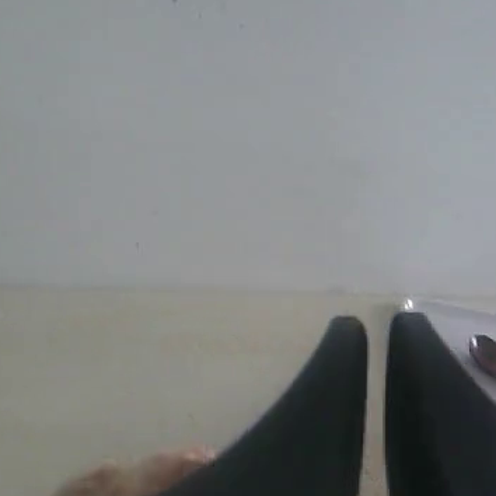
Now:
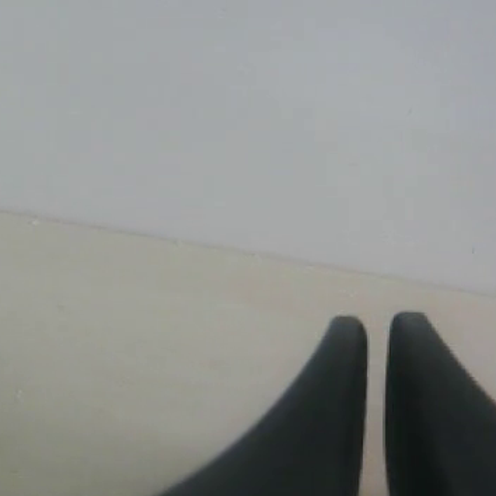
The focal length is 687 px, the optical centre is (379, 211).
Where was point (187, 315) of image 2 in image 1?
out of view
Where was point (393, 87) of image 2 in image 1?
[14, 78]
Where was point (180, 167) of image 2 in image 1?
out of view
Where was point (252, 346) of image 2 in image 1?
out of view
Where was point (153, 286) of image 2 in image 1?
out of view
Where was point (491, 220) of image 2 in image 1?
[152, 214]
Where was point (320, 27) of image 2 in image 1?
out of view
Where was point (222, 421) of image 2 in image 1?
out of view
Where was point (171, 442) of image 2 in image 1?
out of view
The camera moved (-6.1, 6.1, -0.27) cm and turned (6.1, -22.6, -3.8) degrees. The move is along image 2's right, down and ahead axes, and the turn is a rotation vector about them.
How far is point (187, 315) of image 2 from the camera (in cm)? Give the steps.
In image 1: out of view, so can't triangulate
Depth ≈ 57.4 cm
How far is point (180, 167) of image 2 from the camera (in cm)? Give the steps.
In image 1: out of view, so can't triangulate
Depth ≈ 66.1 cm
